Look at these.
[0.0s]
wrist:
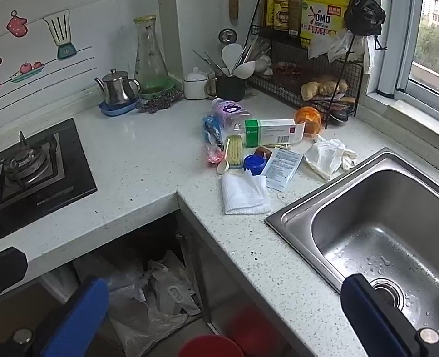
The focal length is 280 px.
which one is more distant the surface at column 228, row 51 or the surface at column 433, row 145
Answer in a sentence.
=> That's the surface at column 228, row 51.
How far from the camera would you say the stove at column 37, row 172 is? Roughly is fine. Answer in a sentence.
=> It's about 55 cm away.
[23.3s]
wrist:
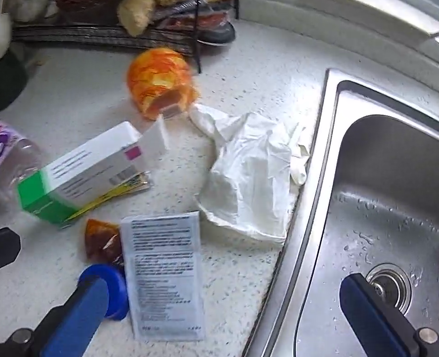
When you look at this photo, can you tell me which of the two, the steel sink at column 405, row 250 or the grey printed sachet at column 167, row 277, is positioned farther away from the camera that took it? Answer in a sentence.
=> The steel sink is deeper.
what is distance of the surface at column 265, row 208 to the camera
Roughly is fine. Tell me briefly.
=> About 21 cm from the camera.
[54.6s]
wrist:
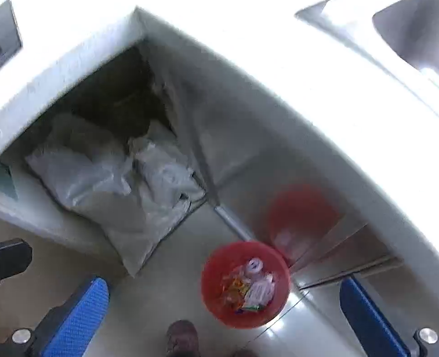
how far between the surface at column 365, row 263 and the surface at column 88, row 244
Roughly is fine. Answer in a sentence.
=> I get 59 cm.
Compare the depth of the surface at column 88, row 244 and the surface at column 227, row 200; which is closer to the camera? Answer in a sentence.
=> It looks like the surface at column 88, row 244 is nearer.
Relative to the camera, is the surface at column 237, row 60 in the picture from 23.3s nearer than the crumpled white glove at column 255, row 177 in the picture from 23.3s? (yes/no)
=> no
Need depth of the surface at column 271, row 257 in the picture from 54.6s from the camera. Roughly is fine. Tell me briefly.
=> Maybe 65 cm.
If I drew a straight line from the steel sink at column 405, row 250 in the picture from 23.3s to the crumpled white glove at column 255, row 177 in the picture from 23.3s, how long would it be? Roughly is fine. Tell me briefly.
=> ~37 cm
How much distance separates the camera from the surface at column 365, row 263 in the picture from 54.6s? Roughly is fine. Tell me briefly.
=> 27 cm, roughly.
